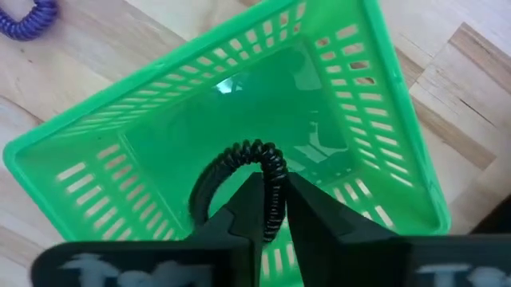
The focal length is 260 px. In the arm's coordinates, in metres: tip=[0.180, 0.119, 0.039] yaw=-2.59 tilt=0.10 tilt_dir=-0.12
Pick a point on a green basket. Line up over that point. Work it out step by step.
Green basket: pixel (286, 79)
Going straight down, the gripper lands at: (279, 185)
Gap right in the picture ≈ 0.003 m
Gap up in the picture ≈ 0.041 m
Picture right, in the arm's axes = (cos(yaw), sin(yaw)) = (cos(-2.59), sin(-2.59)) = (-0.852, -0.524)
Picture up, in the arm's axes = (-sin(yaw), cos(yaw)) = (0.524, -0.852)
Move = gap right * picture right + gap up * picture up = 0.003 * (-0.852, -0.524) + 0.041 * (0.524, -0.852) = (0.019, -0.037) m
Target = tip + move = (0.180, 0.119) + (0.019, -0.037) = (0.199, 0.082) m
Length of the move = sqrt(0.019^2 + (-0.037)^2) = 0.042 m
Already lined up (within 0.02 m)? 0.042 >= 0.02, so no
